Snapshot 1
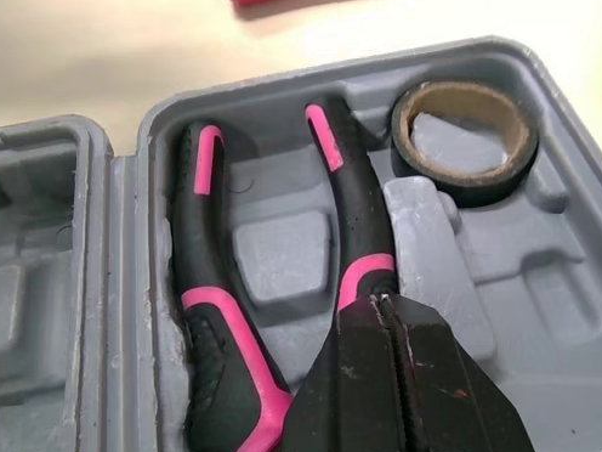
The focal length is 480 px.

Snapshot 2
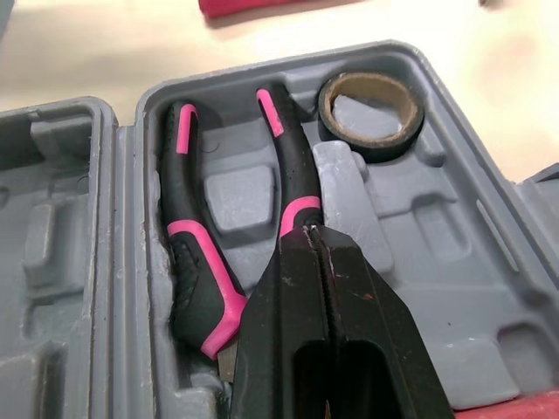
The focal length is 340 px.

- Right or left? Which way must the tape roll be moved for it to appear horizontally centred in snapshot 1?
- left
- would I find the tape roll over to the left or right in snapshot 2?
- right
